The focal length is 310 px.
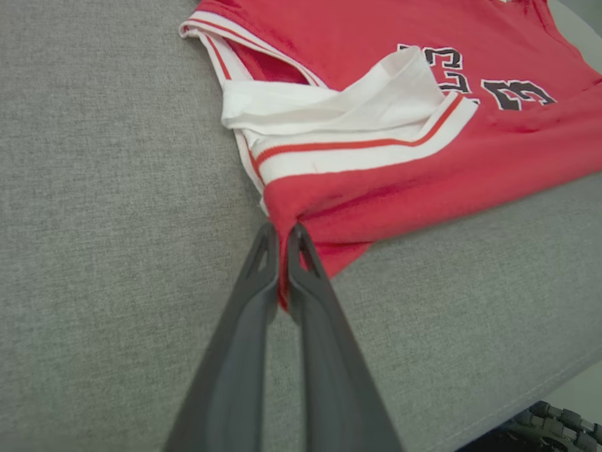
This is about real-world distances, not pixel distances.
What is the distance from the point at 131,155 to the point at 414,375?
7.00 inches

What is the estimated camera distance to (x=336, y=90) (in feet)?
0.62

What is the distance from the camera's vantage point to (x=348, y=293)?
15.7cm

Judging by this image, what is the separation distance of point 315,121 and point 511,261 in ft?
0.50

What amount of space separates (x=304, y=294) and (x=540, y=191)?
23.7 centimetres

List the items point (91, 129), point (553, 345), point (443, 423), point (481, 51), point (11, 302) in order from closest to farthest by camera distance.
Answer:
1. point (11, 302)
2. point (91, 129)
3. point (443, 423)
4. point (553, 345)
5. point (481, 51)

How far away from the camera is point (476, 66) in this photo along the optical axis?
26.5cm

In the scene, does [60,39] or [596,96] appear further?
[596,96]

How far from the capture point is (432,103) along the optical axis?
18.9 centimetres

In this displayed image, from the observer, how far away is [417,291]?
0.563ft

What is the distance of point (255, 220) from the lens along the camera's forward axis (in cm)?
14.9

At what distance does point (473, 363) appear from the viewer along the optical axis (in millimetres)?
176

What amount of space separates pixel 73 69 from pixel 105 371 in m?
0.15

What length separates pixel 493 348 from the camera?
183 millimetres

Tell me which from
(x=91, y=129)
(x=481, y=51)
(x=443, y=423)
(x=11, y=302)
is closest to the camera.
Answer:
(x=11, y=302)

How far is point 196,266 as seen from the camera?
0.13 m

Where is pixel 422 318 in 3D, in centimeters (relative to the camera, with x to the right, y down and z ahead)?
(6.4, 4.9, 16.9)

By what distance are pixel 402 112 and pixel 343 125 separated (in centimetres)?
3.9

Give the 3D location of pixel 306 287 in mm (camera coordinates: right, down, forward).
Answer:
(1, 16, 80)

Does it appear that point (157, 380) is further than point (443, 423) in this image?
No

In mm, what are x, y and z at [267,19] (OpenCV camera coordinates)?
(-22, -137, 195)

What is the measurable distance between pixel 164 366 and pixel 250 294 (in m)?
0.07

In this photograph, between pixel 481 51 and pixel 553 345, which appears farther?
pixel 481 51
